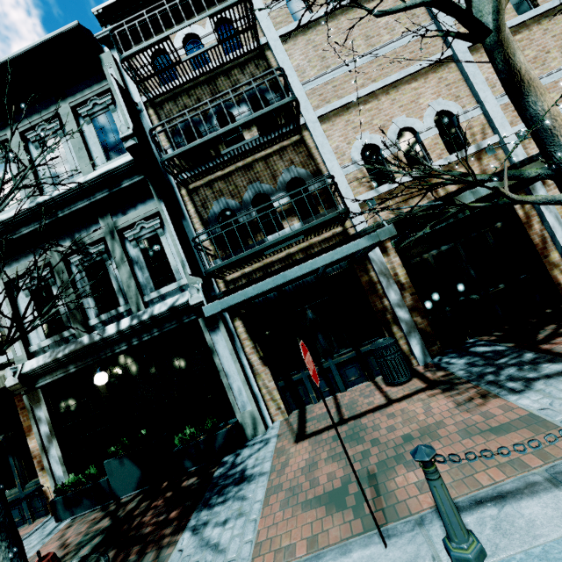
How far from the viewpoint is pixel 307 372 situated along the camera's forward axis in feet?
22.8

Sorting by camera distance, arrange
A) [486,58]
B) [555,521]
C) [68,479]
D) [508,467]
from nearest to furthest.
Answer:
[555,521] → [508,467] → [68,479] → [486,58]

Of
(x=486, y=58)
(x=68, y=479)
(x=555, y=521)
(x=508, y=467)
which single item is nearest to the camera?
(x=555, y=521)

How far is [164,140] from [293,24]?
4605mm

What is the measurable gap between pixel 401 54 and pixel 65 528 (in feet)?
44.4

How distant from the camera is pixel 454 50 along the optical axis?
22.8 ft

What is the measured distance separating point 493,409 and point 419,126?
254 inches

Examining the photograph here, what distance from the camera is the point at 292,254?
23.2ft

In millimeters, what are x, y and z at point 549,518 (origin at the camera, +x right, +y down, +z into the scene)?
(2167, 1918, 2270)

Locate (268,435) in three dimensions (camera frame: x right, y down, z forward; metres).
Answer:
(-0.28, 3.41, 6.21)

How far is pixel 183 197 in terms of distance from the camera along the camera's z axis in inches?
293

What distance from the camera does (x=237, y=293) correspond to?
4.12 meters

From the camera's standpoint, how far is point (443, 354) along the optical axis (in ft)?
21.4

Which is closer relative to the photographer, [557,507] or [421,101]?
[557,507]

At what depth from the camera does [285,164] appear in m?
7.26

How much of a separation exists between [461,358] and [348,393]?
8.34 feet

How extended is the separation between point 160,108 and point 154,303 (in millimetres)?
5317

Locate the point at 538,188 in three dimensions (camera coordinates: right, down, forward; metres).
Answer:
(5.98, -2.15, 6.52)

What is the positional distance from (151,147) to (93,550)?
8.28m

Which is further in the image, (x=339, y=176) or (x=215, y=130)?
(x=215, y=130)

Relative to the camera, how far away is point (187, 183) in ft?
24.1

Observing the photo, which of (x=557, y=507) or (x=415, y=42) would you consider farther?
(x=415, y=42)

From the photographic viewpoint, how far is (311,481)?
405cm
